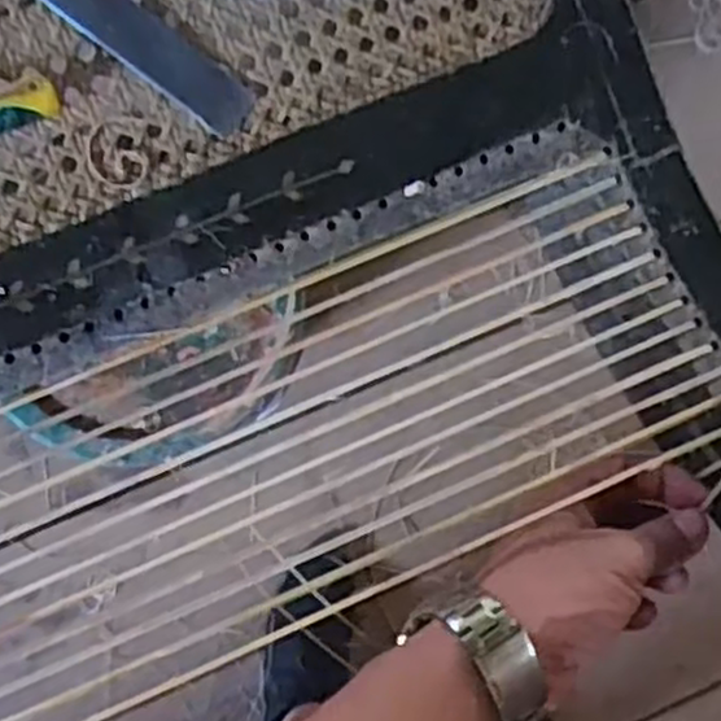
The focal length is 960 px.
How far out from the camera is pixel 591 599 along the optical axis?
1.245 feet

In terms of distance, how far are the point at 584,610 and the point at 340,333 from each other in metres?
0.16

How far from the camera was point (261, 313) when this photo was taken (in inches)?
16.82

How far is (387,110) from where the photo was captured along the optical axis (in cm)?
43.2

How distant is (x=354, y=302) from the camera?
0.43m

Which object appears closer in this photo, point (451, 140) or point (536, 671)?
point (536, 671)

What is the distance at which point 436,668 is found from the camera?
1.181 feet

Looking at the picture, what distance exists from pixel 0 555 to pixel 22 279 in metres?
0.12

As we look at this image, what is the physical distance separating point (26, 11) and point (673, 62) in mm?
1025

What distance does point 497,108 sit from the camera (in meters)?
0.44

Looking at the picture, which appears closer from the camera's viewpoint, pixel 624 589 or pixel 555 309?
pixel 624 589

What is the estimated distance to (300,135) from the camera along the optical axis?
42.6cm

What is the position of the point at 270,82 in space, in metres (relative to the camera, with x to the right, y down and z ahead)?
(-0.039, -0.120, 0.422)

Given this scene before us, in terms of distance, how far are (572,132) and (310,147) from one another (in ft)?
0.40

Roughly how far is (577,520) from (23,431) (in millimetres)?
241

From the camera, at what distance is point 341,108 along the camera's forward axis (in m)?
0.43

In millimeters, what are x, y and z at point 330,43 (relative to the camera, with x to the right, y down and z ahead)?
(-13, -137, 424)

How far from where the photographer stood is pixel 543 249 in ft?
1.45

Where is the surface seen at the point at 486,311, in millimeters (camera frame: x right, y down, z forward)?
(57, -22, 437)

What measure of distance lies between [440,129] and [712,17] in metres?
0.95

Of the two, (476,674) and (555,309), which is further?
(555,309)
